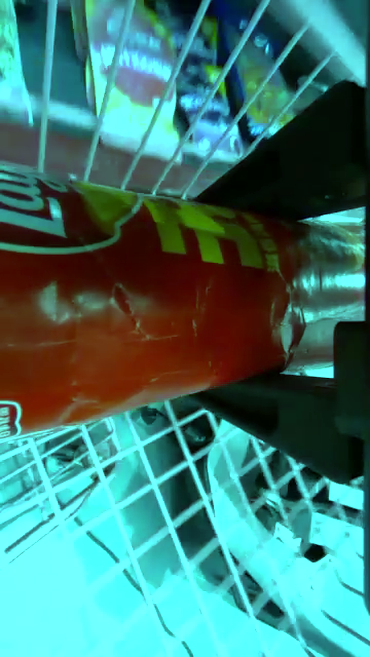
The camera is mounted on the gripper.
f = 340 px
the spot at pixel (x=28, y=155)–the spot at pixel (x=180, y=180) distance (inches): 7
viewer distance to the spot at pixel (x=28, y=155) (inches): 11
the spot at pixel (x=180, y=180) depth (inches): 16
